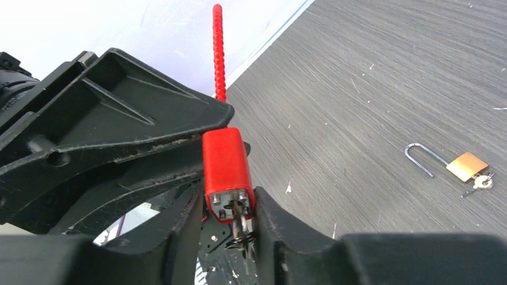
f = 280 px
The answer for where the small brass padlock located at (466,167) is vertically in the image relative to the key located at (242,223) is up.
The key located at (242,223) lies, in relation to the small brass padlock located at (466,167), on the left side of it in the image.
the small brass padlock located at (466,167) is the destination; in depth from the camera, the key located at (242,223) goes farther
